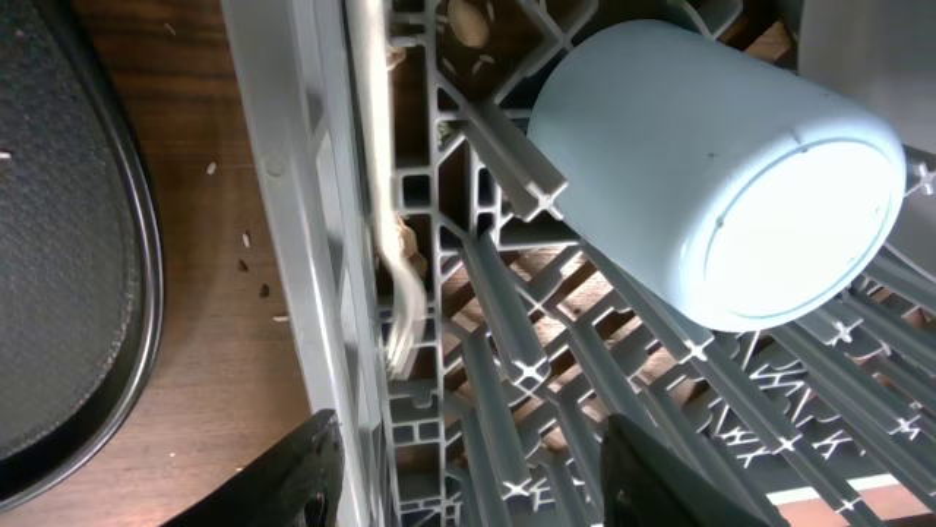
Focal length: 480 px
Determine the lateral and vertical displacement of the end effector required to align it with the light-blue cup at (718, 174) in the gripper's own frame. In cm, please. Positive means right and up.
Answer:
5.5, 4.6
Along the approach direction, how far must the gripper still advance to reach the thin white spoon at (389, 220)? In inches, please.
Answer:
4.3
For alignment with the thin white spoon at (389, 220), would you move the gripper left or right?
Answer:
left
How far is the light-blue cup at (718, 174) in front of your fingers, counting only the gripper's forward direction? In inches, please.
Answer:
1.2
